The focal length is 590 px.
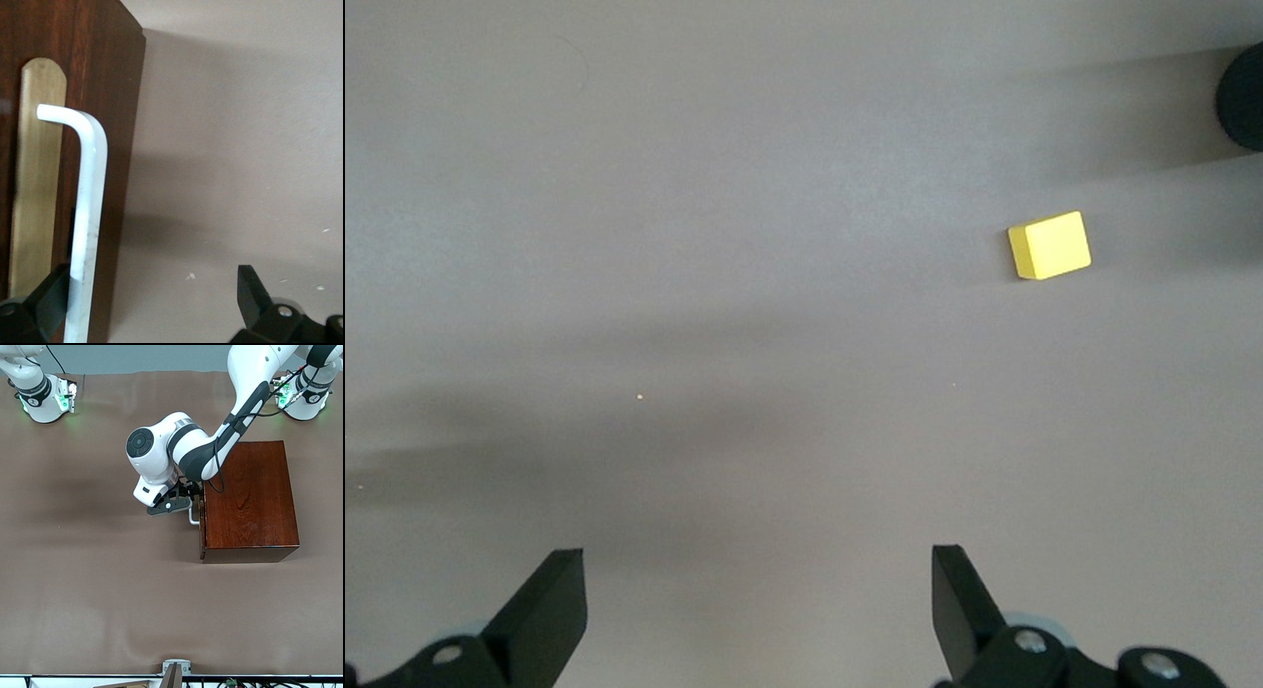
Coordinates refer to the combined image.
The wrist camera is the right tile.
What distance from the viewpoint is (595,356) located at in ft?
1.91

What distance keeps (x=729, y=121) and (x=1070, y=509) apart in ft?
1.68

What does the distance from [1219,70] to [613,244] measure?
0.58 metres

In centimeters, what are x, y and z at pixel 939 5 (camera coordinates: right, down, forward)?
(12.3, -30.8, 53.1)

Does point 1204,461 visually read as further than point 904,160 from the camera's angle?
Yes

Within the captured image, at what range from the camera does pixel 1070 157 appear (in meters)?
0.55

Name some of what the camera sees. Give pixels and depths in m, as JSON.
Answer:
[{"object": "block", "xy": [1049, 248], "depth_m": 0.517}]

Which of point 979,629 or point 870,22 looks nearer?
point 979,629

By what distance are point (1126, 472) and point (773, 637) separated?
0.40m

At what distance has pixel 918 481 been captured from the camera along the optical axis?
1.960ft

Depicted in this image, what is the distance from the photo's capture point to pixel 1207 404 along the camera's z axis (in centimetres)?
58.2

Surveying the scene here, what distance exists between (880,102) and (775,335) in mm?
239

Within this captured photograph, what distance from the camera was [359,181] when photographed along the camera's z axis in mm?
560

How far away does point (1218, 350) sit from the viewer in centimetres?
57.4

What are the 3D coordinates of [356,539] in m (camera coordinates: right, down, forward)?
(-0.476, 0.208, 0.615)

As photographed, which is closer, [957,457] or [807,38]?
[807,38]

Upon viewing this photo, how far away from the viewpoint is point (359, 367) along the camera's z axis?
1.926 ft

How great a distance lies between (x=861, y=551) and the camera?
23.99 inches
